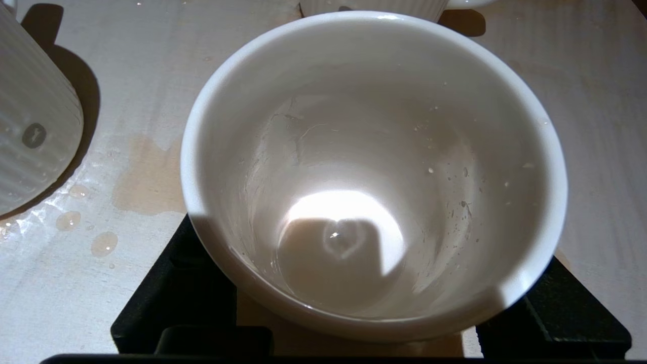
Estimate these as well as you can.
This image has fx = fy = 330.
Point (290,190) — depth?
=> about 13.2 centimetres
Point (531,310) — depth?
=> about 6.5 centimetres
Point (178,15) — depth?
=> about 20.8 centimetres
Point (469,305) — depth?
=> about 5.8 centimetres
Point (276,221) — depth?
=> about 13.4 centimetres
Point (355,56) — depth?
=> about 9.1 centimetres
